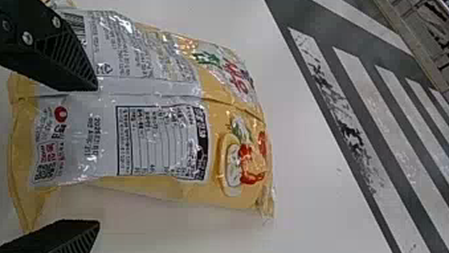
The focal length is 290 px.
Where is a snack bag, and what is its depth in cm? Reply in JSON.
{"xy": [160, 138], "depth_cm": 18.5}
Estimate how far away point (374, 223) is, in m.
0.401
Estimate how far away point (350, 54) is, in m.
3.247
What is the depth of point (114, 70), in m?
0.191
